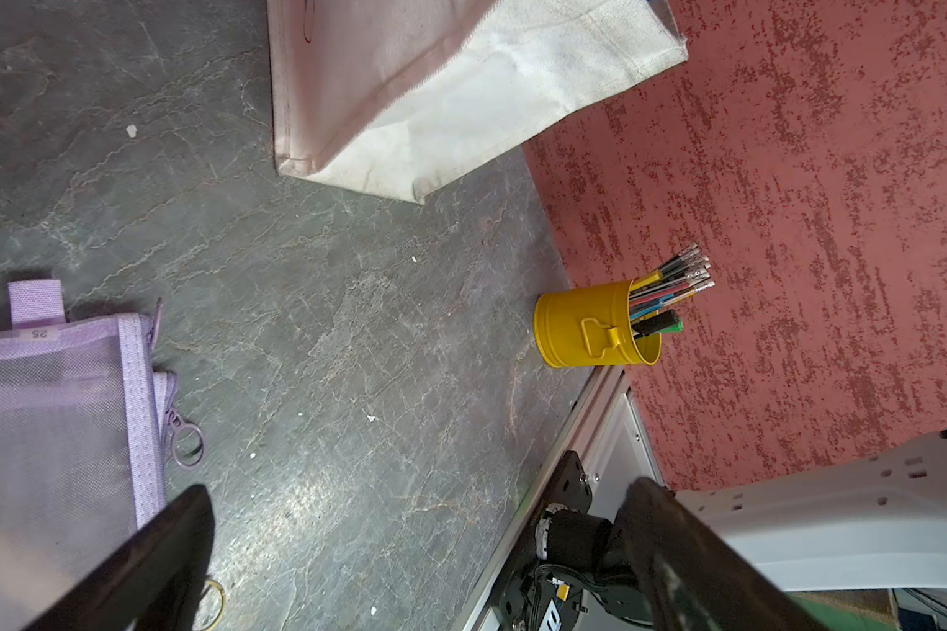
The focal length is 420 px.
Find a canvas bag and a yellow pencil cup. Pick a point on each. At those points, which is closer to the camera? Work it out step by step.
Canvas bag: at (455, 21), depth ≈ 20.5 cm
Yellow pencil cup: at (580, 318), depth ≈ 47.7 cm
Depths: 20.5 < 47.7
Closer to the camera: canvas bag
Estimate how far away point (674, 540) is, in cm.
7.8
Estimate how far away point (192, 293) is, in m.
0.261
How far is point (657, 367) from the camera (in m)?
0.646
